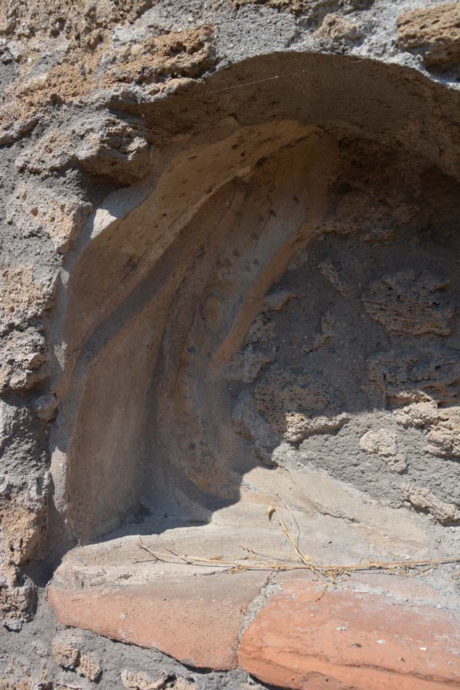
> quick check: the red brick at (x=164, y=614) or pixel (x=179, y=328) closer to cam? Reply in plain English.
The red brick at (x=164, y=614) is closest.
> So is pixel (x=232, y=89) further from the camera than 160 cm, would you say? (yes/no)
No.
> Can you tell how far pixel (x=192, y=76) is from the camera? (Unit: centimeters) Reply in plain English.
Roughly 82.0 cm.
